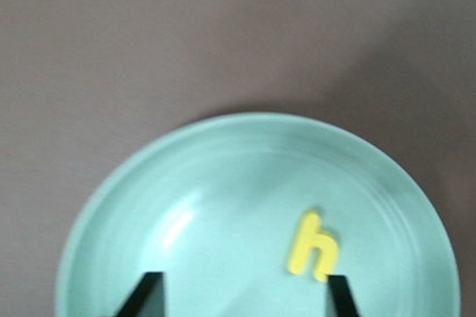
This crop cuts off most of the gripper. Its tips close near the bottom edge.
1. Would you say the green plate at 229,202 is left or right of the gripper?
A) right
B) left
B) left
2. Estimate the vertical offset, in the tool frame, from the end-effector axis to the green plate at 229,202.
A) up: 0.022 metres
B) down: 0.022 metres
A) up: 0.022 metres
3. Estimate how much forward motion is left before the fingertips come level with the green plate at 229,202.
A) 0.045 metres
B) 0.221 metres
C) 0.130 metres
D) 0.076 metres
D) 0.076 metres
